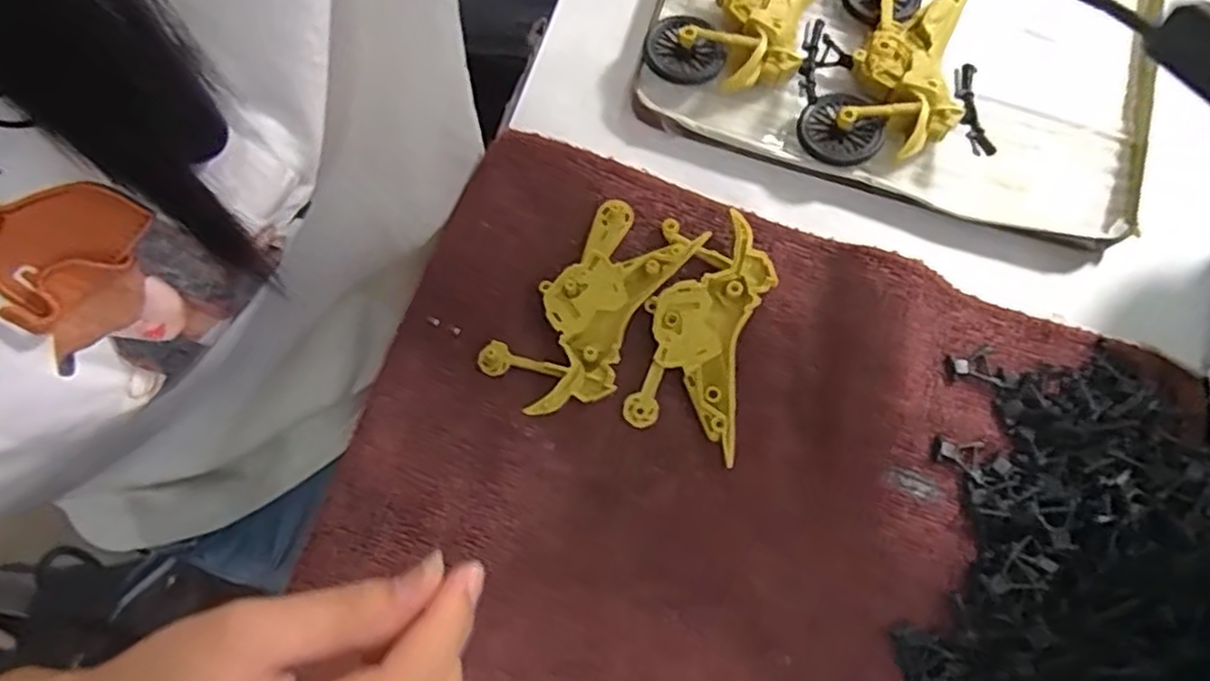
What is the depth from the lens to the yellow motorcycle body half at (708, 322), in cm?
30.6
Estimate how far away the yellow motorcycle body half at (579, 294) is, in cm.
30.9
